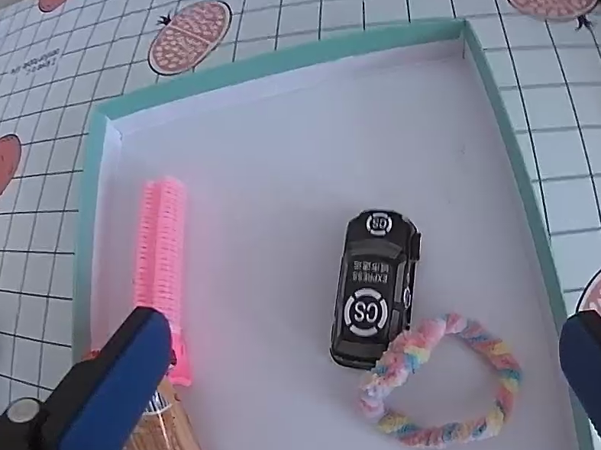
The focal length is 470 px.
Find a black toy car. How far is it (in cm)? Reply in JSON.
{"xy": [380, 240], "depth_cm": 20.7}
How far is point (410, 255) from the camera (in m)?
0.206
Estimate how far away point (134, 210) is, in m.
0.256
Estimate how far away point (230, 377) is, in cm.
20.8
